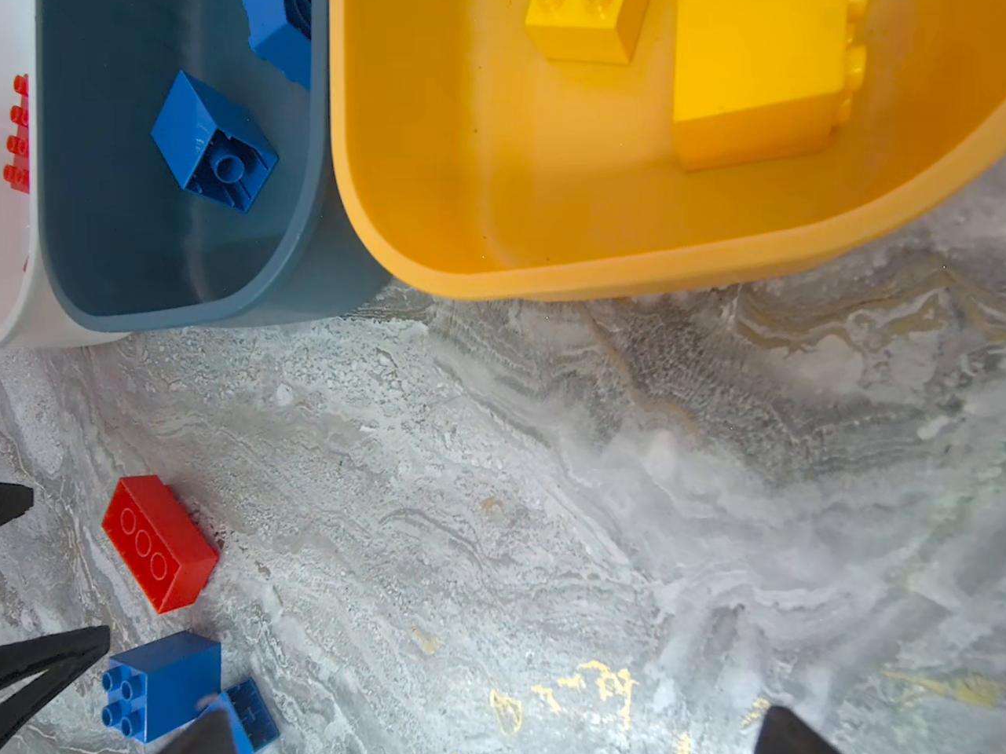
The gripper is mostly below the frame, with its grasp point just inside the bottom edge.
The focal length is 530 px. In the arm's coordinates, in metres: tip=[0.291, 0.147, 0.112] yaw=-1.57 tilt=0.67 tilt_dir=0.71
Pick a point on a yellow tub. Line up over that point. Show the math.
Yellow tub: at (515, 188)
Going straight down, the gripper lands at: (619, 598)
Offset right in the image ≈ -0.035 m
Offset up in the image ≈ 0.138 m
Image right, in the arm's axes = (cos(yaw), sin(yaw)) = (cos(-1.57), sin(-1.57)) = (0.001, -1.000)
Image up, in the arm's axes = (-sin(yaw), cos(yaw)) = (1.000, 0.001)
Move = offset right × image right + offset up × image up = -0.035 × (0.001, -1.000) + 0.138 × (1.000, 0.001) = (0.138, 0.035) m
Goal = tip + move = (0.291, 0.147) + (0.138, 0.035) = (0.429, 0.182) m
Length of the move = √(0.138² + 0.035²) = 0.142 m
Lined up before moving (within 0.02 m)? 0.142 ≥ 0.02, so no
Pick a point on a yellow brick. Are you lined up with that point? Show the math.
Yellow brick: at (766, 50)
Going straight down, the gripper lands at: (619, 598)
Offset right in the image ≈ 0.046 m
Offset up in the image ≈ 0.140 m
Image right, in the arm's axes = (cos(yaw), sin(yaw)) = (cos(-1.57), sin(-1.57)) = (0.001, -1.000)
Image up, in the arm's axes = (-sin(yaw), cos(yaw)) = (1.000, 0.001)
Move = offset right × image right + offset up × image up = 0.046 × (0.001, -1.000) + 0.140 × (1.000, 0.001) = (0.140, -0.046) m
Goal = tip + move = (0.291, 0.147) + (0.140, -0.046) = (0.431, 0.101) m
Length of the move = √(0.140² + (-0.046)²) = 0.147 m
Lined up (within 0.02 m)? 0.147 ≥ 0.02, so no
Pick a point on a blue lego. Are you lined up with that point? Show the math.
Blue lego: at (212, 142)
Going straight down, the gripper lands at: (619, 598)
Offset right in the image ≈ -0.162 m
Offset up in the image ≈ 0.170 m
Image right, in the arm's axes = (cos(yaw), sin(yaw)) = (cos(-1.57), sin(-1.57)) = (0.001, -1.000)
Image up, in the arm's axes = (-sin(yaw), cos(yaw)) = (1.000, 0.001)
Move = offset right × image right + offset up × image up = -0.162 × (0.001, -1.000) + 0.170 × (1.000, 0.001) = (0.170, 0.162) m
Goal = tip + move = (0.291, 0.147) + (0.170, 0.162) = (0.461, 0.309) m
Length of the move = √(0.170² + 0.162²) = 0.235 m
Lined up (within 0.02 m)? 0.235 ≥ 0.02, so no
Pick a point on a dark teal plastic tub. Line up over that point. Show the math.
Dark teal plastic tub: at (154, 257)
Going straight down, the gripper lands at: (619, 598)
Offset right in the image ≈ -0.223 m
Offset up in the image ≈ 0.137 m
Image right, in the arm's axes = (cos(yaw), sin(yaw)) = (cos(-1.57), sin(-1.57)) = (0.001, -1.000)
Image up, in the arm's axes = (-sin(yaw), cos(yaw)) = (1.000, 0.001)
Move = offset right × image right + offset up × image up = -0.223 × (0.001, -1.000) + 0.137 × (1.000, 0.001) = (0.137, 0.223) m
Goal = tip + move = (0.291, 0.147) + (0.137, 0.223) = (0.428, 0.370) m
Length of the move = √(0.137² + 0.223²) = 0.262 m
Lined up before moving (within 0.02 m)? 0.262 ≥ 0.02, so no
